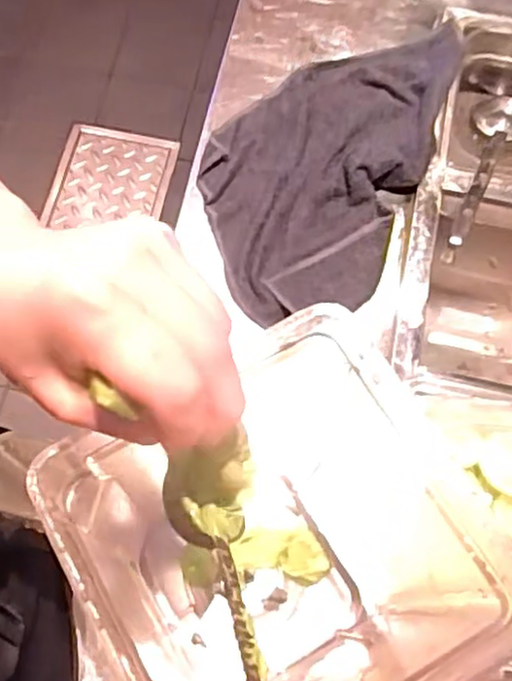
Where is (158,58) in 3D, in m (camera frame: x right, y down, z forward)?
(-0.246, -0.699, 1.725)

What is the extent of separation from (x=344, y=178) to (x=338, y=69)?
12.8 centimetres

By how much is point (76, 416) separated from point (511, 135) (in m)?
0.564

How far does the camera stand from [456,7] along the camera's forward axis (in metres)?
0.634

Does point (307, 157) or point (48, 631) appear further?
point (307, 157)

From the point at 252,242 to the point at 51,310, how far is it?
358 mm

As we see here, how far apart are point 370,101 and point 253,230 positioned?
0.160 m

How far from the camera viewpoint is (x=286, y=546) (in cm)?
42.0

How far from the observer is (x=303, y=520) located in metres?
0.425

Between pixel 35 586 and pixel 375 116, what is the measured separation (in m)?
0.451

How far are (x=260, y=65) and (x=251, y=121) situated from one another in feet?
0.195

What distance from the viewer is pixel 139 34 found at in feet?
5.615

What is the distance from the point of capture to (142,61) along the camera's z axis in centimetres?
172.9

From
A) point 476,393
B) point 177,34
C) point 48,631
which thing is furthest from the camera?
point 177,34

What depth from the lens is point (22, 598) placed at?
36.1cm

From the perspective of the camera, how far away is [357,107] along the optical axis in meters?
0.595

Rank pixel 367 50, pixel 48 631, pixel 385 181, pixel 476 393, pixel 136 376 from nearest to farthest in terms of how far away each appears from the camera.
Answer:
pixel 136 376
pixel 48 631
pixel 476 393
pixel 385 181
pixel 367 50

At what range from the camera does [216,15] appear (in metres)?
1.715

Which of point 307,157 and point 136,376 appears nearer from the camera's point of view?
point 136,376

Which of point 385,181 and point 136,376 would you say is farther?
point 385,181

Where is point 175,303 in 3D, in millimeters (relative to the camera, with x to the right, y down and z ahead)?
(-25, -11, 208)

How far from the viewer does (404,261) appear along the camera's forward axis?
0.548 metres

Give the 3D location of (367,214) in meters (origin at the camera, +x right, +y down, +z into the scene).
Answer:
(0.084, -0.096, 0.546)
